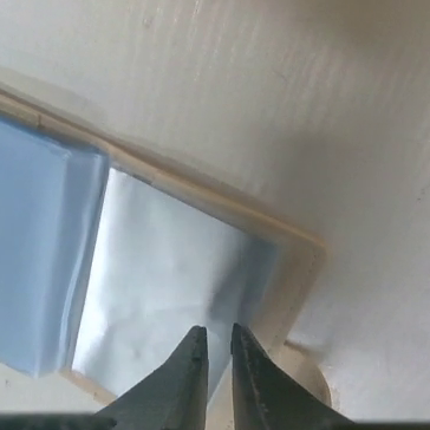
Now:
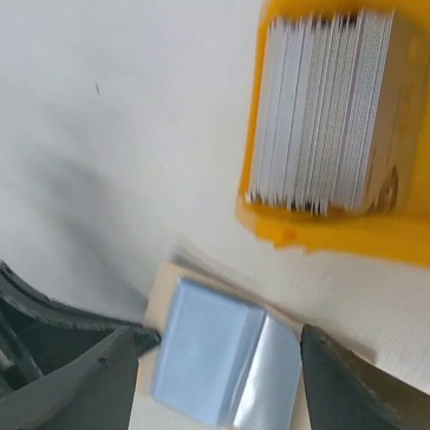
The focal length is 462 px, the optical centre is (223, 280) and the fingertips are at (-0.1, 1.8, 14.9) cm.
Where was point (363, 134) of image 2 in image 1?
out of view
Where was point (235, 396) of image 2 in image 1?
[68, 320]
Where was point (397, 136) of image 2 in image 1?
out of view
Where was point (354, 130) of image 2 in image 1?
out of view
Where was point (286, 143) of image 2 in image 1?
out of view
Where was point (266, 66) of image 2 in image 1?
out of view
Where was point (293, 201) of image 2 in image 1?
out of view
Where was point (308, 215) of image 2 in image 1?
out of view
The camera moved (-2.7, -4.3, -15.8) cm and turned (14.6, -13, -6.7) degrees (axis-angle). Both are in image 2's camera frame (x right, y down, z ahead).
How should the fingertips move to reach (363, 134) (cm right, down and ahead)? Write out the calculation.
Same point in image 1: out of view, so can't triangulate
Depth by eye ~ 20.1 cm
Right of the camera = (x - centre x) * depth / focal length = (363 - 223) * 20.1 / 462 = 6.1 cm
Down from the camera = (y - centre y) * depth / focal length = (134 - 280) * 20.1 / 462 = -6.4 cm
From the fingertips = (right, down, depth) - fingertips = (6.1, -6.4, 20.1) - (-0.1, 1.8, 14.9) = (6.2, -8.2, 5.2) cm
Would closing now pinch that exact spot? no
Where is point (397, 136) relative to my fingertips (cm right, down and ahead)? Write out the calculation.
Same point in image 1: out of view, so can't triangulate
Depth by eye ~ 21.9 cm
Right of the camera = (x - centre x) * depth / focal length = (397 - 223) * 21.9 / 462 = 8.2 cm
Down from the camera = (y - centre y) * depth / focal length = (136 - 280) * 21.9 / 462 = -6.8 cm
From the fingertips = (right, down, depth) - fingertips = (8.2, -6.8, 21.9) - (-0.1, 1.8, 14.9) = (8.3, -8.6, 7.0) cm
Would closing now pinch that exact spot? no
